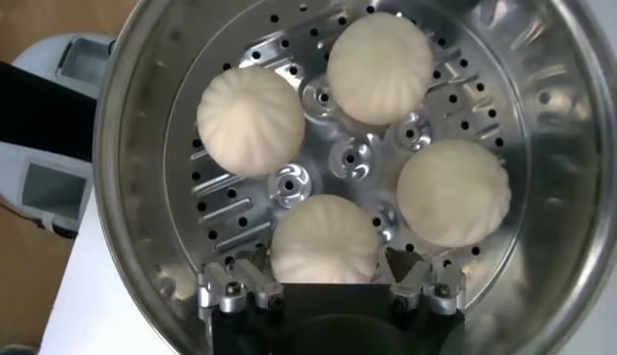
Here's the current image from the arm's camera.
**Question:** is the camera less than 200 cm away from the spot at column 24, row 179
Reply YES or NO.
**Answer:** YES.

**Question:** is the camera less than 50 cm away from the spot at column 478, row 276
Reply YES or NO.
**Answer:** YES.

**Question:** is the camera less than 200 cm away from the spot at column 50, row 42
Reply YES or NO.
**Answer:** YES.

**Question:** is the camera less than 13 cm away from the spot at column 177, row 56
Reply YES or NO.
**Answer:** NO.

